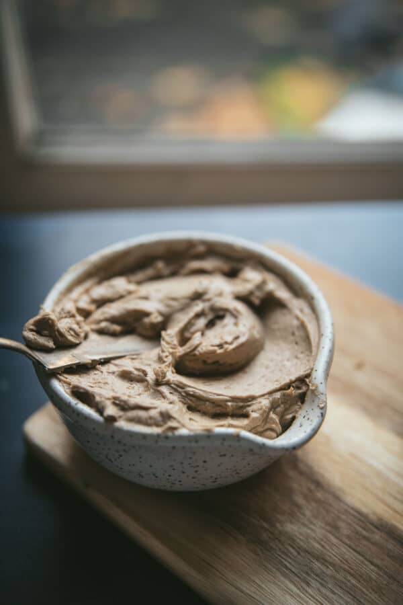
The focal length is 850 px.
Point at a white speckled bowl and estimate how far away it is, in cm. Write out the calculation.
Location: (185, 445)
Endpoints: (124, 477), (291, 263)
Size in the image = √((291 - 124)² + (477 - 263)²) = 271 px
Real size ≈ 12.4 cm
Depth = focal length × real size / size in the image = 850 × 12.4 / 271 = 38.9 cm
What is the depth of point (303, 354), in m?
0.43
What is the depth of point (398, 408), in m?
0.47
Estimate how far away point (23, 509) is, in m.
0.43
